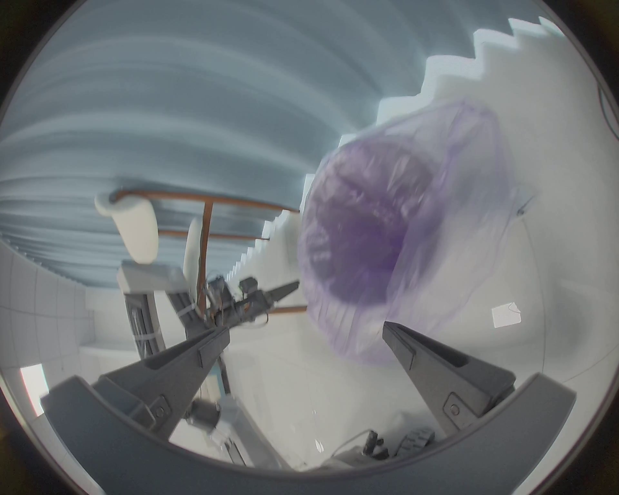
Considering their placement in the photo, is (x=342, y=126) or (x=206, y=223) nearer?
(x=342, y=126)

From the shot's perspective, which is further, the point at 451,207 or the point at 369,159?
the point at 369,159

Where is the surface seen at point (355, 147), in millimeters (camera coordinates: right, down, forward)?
(62, -136, 202)

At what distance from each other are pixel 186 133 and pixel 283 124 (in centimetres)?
31.2

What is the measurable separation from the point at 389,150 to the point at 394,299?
0.16 metres

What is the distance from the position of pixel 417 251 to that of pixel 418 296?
0.137 feet

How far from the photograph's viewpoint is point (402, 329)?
7.9 cm

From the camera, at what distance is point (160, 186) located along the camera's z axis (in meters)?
0.41

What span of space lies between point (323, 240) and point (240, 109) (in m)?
0.40

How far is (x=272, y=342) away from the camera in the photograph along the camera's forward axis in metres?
0.91

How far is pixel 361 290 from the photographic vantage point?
204 mm

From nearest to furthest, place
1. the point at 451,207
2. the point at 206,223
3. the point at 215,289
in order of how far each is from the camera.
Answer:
the point at 451,207 < the point at 215,289 < the point at 206,223

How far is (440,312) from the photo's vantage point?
12.8cm

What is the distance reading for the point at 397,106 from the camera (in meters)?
0.35

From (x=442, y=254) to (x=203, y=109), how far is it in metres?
0.53

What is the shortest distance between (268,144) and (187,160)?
0.27 meters

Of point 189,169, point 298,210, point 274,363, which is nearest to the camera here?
point 189,169

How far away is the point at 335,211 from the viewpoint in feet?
0.92

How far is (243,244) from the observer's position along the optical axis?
3.622 ft

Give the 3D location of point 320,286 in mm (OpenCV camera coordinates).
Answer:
(17, 57, 238)

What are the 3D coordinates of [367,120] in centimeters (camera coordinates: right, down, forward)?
(15.5, -33.6, 36.3)

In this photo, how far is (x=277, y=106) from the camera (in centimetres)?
37.2
